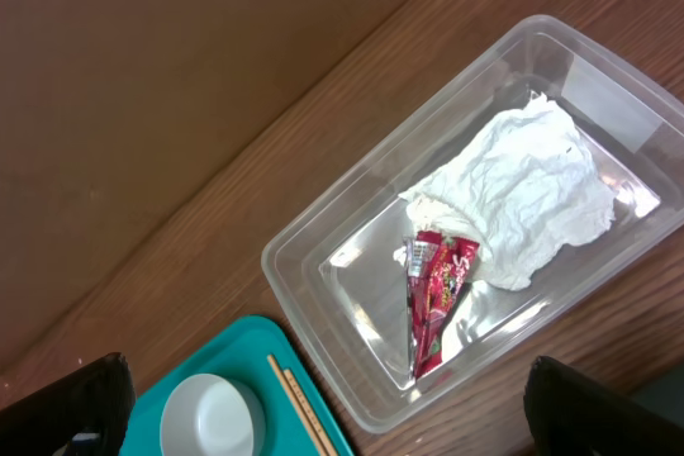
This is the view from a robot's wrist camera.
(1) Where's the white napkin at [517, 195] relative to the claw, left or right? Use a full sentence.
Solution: Measured against the claw, the white napkin at [517, 195] lies right.
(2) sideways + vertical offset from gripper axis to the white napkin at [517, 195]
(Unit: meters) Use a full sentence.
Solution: The in-plane displacement from the gripper axis to the white napkin at [517, 195] amounts to 0.171 m right and 0.058 m down.
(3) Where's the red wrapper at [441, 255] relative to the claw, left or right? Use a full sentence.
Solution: Measured against the claw, the red wrapper at [441, 255] lies right.
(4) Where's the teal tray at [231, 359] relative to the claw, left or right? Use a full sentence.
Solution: Measured against the claw, the teal tray at [231, 359] lies left.
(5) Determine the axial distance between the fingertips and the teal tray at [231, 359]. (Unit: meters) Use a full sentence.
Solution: Counting only the direction the gripper points, the teal tray at [231, 359] is ahead of the jaw tips by 0.306 m.
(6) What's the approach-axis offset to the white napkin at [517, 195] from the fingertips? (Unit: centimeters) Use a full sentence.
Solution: Depth-wise, along the approach, the white napkin at [517, 195] lies in front of the fingers by 27.9 cm.
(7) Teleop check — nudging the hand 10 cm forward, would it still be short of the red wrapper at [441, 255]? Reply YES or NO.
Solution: YES
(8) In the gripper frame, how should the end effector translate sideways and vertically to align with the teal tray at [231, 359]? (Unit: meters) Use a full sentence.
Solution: The alignment correction needed for the teal tray at [231, 359] in the end effector's frame is 0.116 m left and 0.275 m down.
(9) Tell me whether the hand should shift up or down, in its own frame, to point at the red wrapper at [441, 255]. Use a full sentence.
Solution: To aim directly at the red wrapper at [441, 255], the end effector must shift, in its own frame, down.
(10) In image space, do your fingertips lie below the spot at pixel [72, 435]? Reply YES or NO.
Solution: NO.
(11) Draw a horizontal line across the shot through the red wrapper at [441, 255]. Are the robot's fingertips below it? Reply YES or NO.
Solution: YES.
